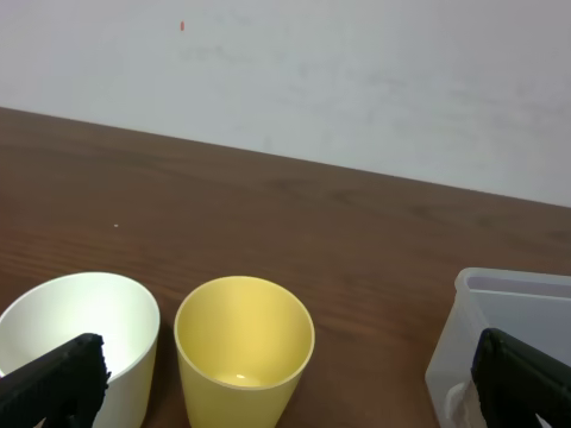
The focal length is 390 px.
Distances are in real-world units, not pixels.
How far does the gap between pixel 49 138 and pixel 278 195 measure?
342 mm

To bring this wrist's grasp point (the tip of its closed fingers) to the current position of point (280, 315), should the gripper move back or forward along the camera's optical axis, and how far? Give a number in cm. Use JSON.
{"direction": "forward", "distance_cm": 14.4}

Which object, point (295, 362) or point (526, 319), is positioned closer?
point (295, 362)

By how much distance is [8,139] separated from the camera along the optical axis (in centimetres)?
52.7

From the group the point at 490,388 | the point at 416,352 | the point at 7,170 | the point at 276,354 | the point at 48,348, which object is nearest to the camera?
the point at 490,388

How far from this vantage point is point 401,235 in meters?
0.475

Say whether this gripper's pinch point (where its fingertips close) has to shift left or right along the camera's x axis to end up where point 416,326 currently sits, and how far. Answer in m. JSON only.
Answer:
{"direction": "right", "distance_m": 0.120}

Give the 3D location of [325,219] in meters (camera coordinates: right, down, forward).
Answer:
(0.049, 0.007, 0.479)

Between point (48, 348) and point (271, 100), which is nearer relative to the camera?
point (48, 348)

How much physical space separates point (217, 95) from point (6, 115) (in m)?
0.332

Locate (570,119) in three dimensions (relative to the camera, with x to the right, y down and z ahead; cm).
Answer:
(40.1, -13.3, 54.2)

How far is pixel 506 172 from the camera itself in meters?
0.591

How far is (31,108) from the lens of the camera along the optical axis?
2.009ft

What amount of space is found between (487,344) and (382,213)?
43.2 cm

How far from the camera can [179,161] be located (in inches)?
21.59

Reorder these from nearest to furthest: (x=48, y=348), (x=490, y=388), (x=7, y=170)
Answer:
(x=490, y=388), (x=48, y=348), (x=7, y=170)

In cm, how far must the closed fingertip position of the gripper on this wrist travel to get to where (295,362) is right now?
14.3

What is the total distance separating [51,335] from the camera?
0.712 ft

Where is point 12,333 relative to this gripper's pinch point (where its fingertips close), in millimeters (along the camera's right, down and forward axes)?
(-139, 28, 101)

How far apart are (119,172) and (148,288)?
221 millimetres

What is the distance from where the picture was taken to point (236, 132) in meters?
0.597

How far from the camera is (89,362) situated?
87 millimetres

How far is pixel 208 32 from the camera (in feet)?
1.732

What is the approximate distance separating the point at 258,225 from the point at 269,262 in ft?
0.217

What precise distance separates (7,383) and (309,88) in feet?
1.746

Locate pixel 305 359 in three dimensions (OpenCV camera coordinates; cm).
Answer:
(1.0, 7.6, 20.2)

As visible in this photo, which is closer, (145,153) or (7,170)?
(7,170)
